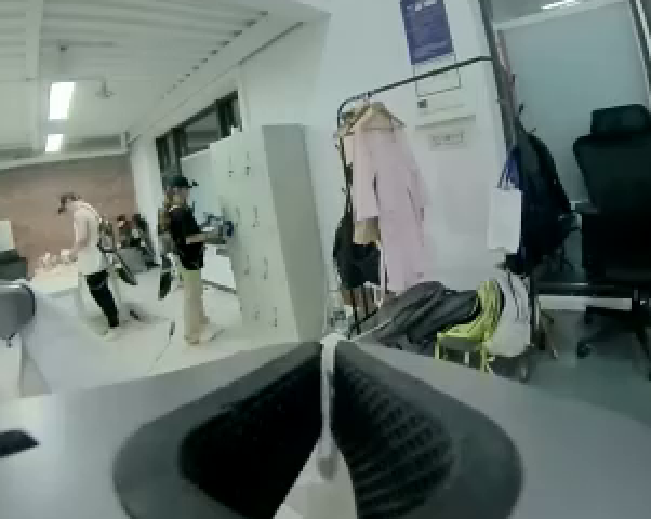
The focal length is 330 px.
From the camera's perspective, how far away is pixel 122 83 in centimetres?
321.6

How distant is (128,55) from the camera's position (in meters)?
2.553

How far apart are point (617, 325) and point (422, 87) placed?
1.850 metres

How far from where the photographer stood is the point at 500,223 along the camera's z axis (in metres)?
1.292

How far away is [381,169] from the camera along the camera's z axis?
5.469 ft

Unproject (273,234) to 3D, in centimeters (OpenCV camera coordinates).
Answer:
(-41.9, -19.3, 262.8)

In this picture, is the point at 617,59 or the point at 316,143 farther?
the point at 316,143

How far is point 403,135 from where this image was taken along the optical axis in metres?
1.820

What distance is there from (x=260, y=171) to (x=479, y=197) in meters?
1.626

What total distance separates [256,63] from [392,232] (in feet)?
7.545

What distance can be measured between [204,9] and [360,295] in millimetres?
2575

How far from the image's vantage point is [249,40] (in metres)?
2.637

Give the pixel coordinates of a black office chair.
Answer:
[636, 232]

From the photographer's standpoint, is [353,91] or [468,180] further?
[353,91]

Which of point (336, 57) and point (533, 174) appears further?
point (336, 57)

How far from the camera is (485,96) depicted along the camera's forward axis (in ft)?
5.207

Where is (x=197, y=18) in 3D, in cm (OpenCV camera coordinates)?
(-113.6, -202.2, 221.0)

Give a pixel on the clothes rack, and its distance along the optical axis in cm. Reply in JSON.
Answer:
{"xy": [418, 191], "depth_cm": 190.4}

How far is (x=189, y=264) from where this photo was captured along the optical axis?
9.573ft
